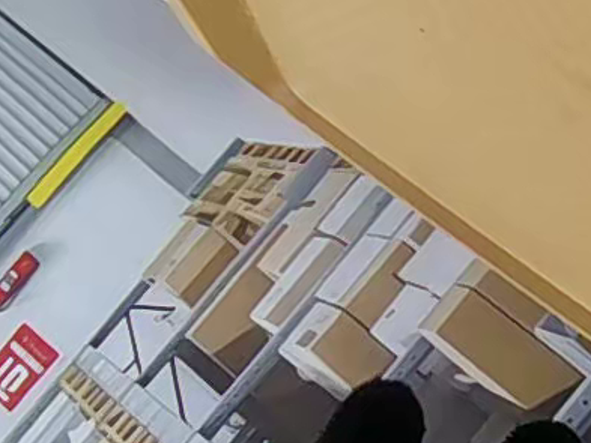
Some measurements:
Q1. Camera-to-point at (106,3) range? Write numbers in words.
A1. seven hundred ninety-two millimetres

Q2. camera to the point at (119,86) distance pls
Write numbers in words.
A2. seven hundred fifty-five millimetres

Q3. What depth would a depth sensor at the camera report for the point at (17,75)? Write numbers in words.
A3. seven hundred ninety-two millimetres

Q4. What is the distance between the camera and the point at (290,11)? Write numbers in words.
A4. four hundred seventy millimetres

